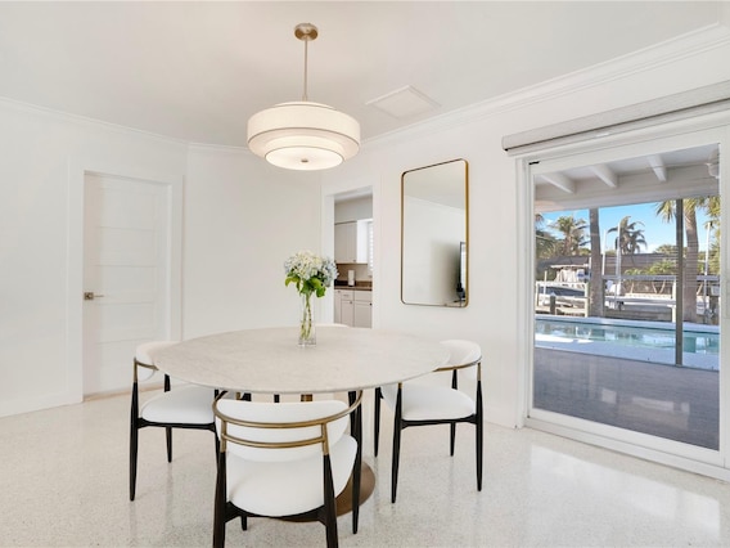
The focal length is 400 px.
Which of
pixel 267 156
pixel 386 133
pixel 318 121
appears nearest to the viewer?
pixel 318 121

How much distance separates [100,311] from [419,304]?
2876 millimetres

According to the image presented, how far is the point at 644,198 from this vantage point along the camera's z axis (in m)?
2.60

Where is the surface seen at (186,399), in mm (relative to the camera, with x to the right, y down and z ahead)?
(-924, 649, 2010)

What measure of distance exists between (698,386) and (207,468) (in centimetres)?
293

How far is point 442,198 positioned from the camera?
3.36 metres

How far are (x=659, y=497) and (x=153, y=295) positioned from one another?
13.3 ft

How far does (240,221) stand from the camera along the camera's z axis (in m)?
4.20

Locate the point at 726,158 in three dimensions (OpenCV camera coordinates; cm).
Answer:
(196, -62, 224)

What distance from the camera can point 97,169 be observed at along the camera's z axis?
3.36m

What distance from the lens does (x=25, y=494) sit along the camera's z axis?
75.4 inches

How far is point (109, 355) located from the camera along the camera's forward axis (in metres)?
3.54

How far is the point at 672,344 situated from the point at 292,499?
2.49 m

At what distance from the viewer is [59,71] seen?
2.49 metres

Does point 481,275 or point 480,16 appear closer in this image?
point 480,16

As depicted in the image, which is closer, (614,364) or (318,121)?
(318,121)

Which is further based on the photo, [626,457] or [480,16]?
[626,457]

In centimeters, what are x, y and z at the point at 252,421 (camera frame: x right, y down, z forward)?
(-35, 46, 123)

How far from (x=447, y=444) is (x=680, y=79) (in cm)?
256

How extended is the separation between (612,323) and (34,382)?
14.3 ft

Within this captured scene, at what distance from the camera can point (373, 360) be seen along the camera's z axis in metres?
1.81

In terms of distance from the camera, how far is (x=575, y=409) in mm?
2875

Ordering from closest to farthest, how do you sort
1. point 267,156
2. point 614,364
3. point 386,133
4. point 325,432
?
point 325,432 < point 267,156 < point 614,364 < point 386,133
